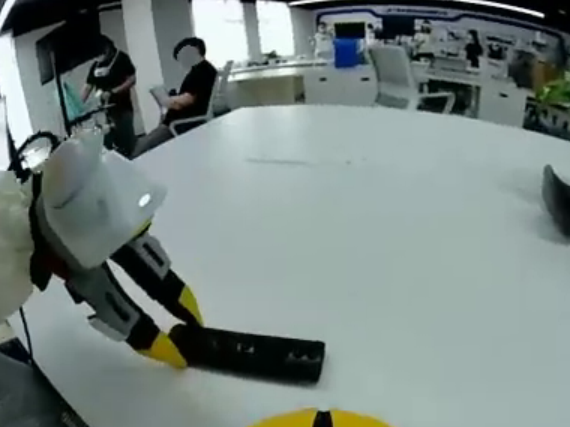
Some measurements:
Operator: distance camera the spot at x=491, y=194
(Unit: cm) Roughly is fine.
Robot: 45 cm.
Operator: I want the depth gap: how far behind the spot at x=425, y=334 is the spot at x=285, y=33 (cm)? Roughly is fine.
Robot: 500 cm.
Operator: From the camera, how far is the spot at x=404, y=352 (cm)? Roughly is fine.
Robot: 24 cm.
